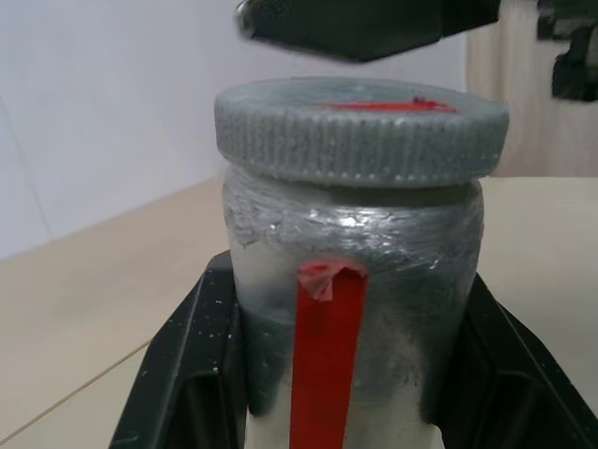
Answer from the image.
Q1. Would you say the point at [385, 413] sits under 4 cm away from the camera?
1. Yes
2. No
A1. 2

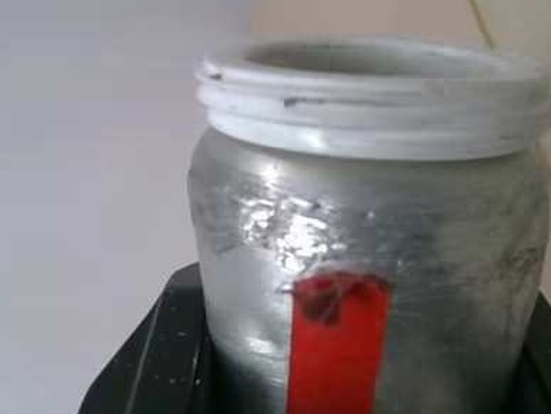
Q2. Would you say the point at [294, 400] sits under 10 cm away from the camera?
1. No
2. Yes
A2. 2

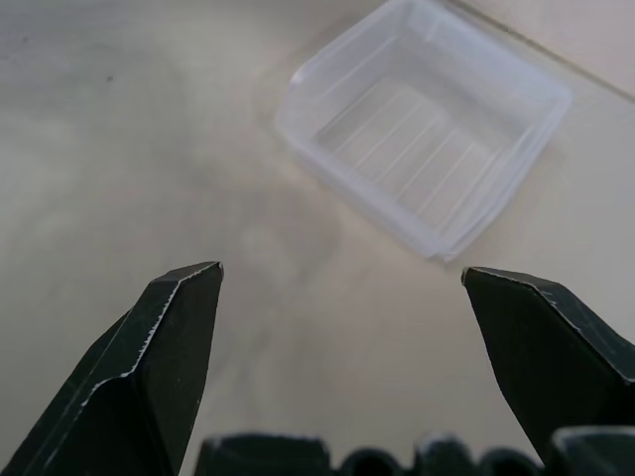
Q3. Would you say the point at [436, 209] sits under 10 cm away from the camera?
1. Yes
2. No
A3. 2

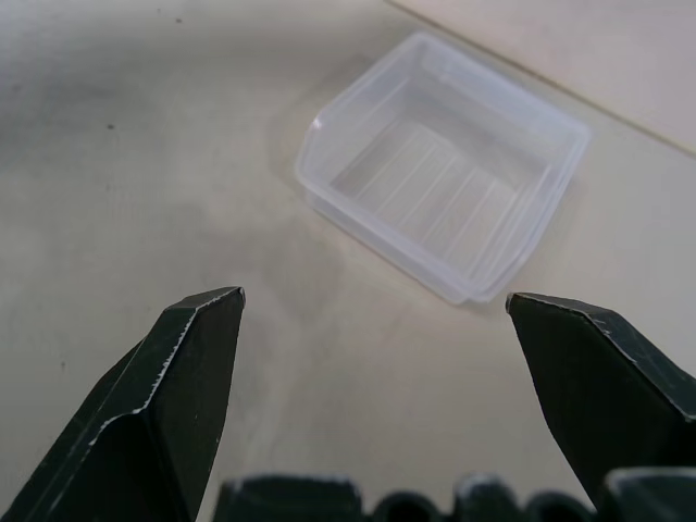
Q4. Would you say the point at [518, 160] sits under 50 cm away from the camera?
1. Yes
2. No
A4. 1

